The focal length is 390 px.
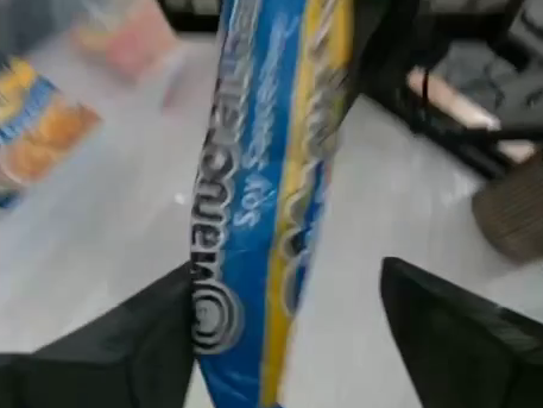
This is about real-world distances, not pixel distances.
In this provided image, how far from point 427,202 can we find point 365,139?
11.9cm

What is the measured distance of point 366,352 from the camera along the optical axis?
1.236ft

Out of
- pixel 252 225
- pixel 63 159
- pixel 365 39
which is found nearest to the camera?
pixel 252 225

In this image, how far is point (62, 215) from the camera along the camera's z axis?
0.315 metres

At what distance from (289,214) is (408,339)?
41 millimetres

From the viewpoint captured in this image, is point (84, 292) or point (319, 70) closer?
point (319, 70)

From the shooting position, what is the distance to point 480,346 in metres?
0.065

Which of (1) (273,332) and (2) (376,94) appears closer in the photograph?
(1) (273,332)

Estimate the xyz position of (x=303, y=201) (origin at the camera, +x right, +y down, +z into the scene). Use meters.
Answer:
(0.007, 0.000, 0.085)

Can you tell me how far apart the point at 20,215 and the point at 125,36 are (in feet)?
0.727

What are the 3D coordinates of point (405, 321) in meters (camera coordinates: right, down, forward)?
(0.031, 0.027, 0.090)

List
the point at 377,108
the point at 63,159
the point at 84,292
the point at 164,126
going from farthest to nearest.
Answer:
1. the point at 377,108
2. the point at 164,126
3. the point at 63,159
4. the point at 84,292

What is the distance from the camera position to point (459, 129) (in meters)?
0.595

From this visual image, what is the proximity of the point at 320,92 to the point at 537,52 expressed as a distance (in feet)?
3.201

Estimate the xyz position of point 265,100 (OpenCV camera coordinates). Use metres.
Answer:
(-0.001, -0.023, 0.085)

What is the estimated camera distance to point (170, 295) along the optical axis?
78 mm

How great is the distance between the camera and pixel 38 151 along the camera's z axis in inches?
11.69

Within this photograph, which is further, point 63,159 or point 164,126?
point 164,126

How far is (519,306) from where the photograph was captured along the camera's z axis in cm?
50.6

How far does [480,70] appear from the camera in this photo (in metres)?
0.826

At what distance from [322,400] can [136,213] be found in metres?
0.234

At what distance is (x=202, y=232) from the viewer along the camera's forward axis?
8.6 centimetres
